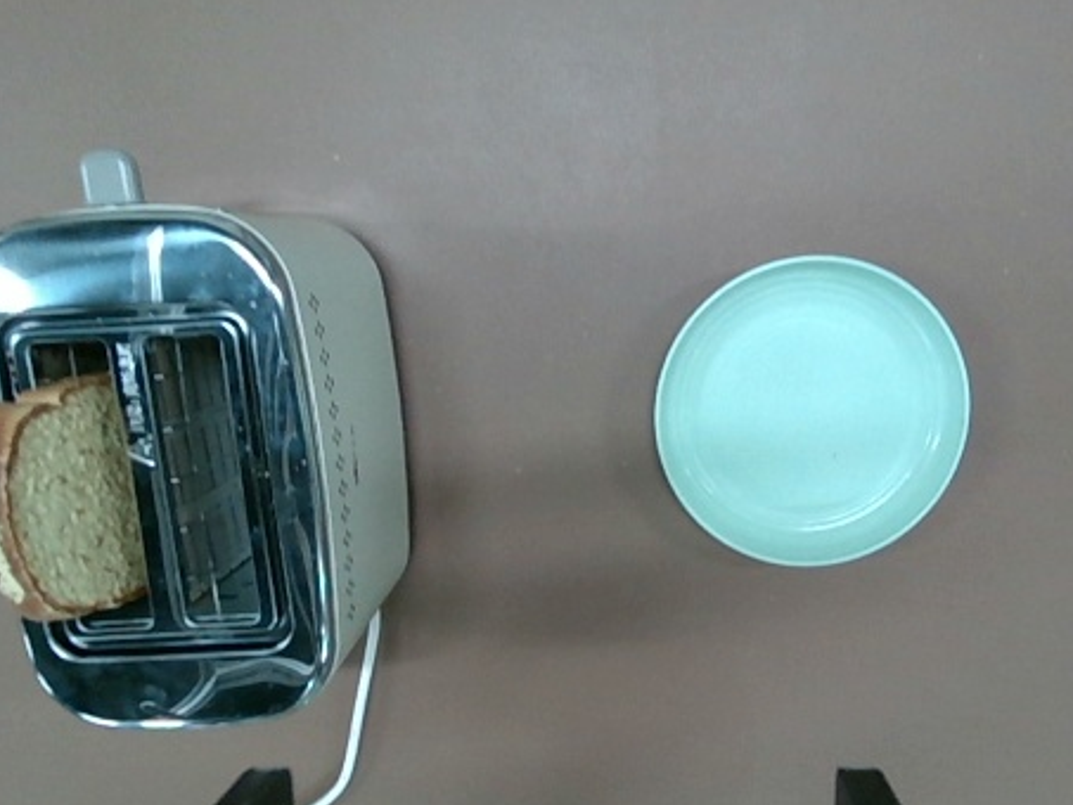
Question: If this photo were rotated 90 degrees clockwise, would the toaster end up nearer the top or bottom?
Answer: top

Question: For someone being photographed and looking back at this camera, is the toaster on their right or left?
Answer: right

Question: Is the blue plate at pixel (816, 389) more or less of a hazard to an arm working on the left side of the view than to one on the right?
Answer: less

